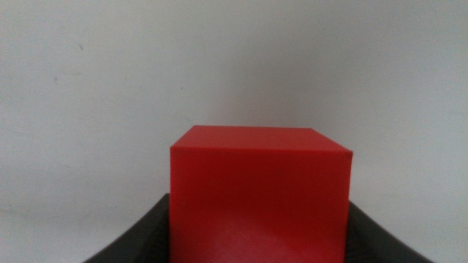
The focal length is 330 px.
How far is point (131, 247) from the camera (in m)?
0.081
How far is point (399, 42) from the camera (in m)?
0.168
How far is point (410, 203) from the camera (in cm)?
18.2
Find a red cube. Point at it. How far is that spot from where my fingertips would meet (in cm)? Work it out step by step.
Where the fingertips would meet: pixel (252, 218), depth: about 11.9 cm
Red cube: pixel (257, 196), depth: about 9.8 cm
Ahead = object depth - fingertip depth = 9.8 - 11.9 = -2.1 cm
Right of the fingertips: about 0.0 cm
Down from the fingertips: about -1.2 cm
Total distance = sqrt(ahead^2 + right^2 + down^2) = sqrt((-2.1)^2 + 0.0^2 + (-1.2)^2) = 2.4 cm
